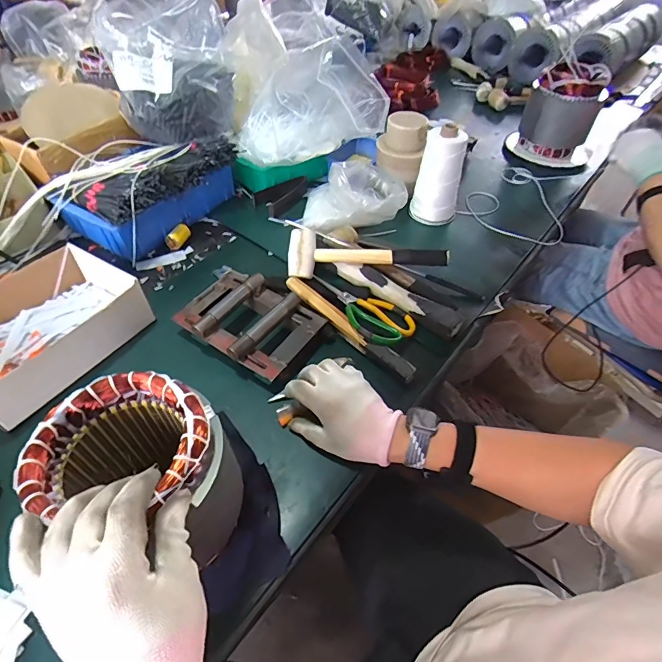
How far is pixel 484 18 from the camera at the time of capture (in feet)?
5.35

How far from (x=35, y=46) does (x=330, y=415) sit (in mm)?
1386

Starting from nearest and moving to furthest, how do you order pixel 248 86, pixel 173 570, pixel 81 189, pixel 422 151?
pixel 173 570
pixel 81 189
pixel 422 151
pixel 248 86

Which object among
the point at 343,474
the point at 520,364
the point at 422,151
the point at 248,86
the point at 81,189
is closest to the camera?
the point at 343,474

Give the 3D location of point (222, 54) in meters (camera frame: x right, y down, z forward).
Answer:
(-0.205, -0.520, 0.768)

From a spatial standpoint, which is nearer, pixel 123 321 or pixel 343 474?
pixel 343 474

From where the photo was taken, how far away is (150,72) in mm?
749

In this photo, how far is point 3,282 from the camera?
622 millimetres

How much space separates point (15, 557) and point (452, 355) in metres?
0.54

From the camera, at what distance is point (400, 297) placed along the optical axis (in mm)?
646

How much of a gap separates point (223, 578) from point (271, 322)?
314 mm

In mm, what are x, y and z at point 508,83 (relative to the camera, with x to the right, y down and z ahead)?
(617, -861, 1421)

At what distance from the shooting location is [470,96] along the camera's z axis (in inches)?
56.60

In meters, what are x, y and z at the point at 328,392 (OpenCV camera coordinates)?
(-0.003, 0.071, 0.471)

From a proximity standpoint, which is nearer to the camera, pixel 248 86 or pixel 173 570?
pixel 173 570

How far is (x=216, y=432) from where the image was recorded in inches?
14.00

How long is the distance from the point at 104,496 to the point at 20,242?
27.29 inches

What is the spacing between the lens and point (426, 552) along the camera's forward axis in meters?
0.60

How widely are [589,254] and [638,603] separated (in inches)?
40.59

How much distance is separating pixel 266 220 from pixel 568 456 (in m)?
0.66

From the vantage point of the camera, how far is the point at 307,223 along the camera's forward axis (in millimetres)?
818

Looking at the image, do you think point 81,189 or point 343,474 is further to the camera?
point 81,189

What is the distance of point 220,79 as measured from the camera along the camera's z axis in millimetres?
828
